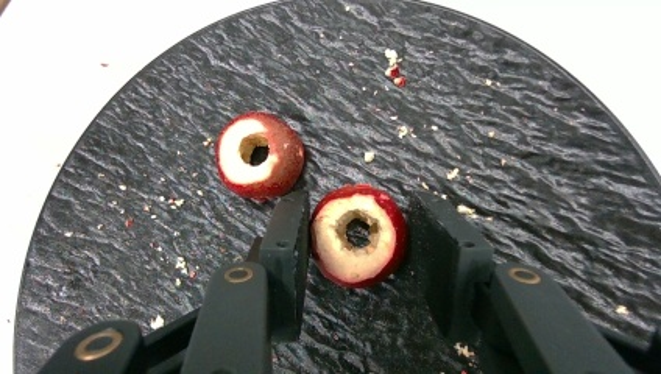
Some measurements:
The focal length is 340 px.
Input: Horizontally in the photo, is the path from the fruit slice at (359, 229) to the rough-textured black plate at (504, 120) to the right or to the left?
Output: Right
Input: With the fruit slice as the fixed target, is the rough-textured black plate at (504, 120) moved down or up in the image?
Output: Down
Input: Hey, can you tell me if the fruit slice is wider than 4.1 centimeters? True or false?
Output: False
